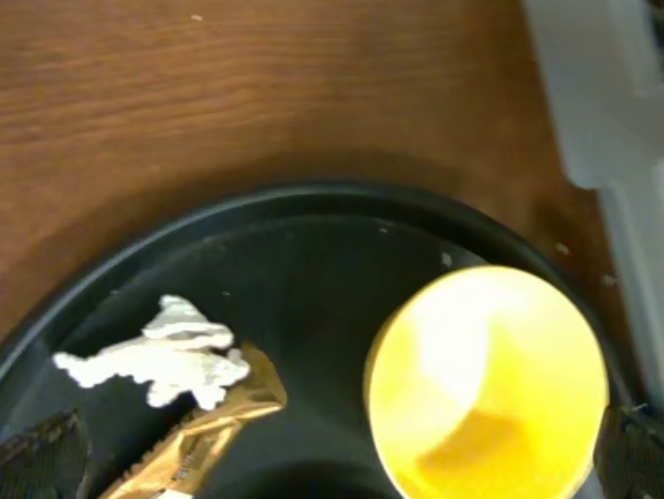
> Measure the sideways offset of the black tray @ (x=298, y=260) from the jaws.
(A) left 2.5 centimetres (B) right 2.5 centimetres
(A)
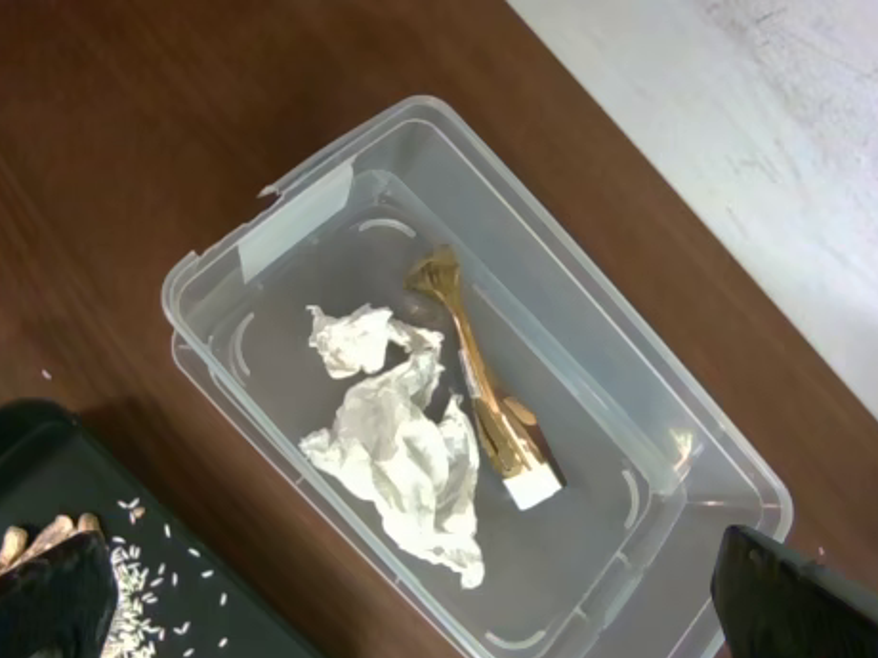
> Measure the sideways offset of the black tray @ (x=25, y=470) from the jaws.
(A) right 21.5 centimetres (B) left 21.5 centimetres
(B)
